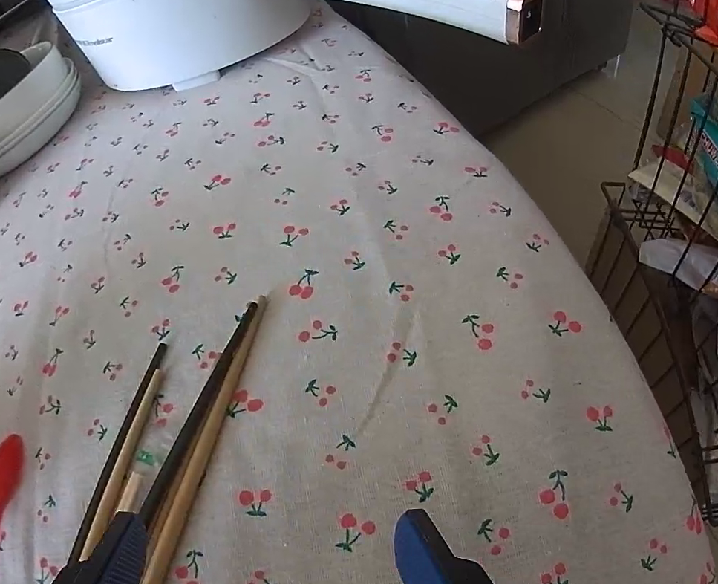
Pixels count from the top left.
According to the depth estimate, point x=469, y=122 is 65.7 cm from the camera.
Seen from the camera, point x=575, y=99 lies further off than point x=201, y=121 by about 47.9 cm.
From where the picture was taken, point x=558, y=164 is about 69.3 cm away.
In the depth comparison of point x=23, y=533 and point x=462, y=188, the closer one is point x=23, y=533.
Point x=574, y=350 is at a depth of 18.9 cm.
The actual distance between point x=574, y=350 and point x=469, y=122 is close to 55.2 cm.
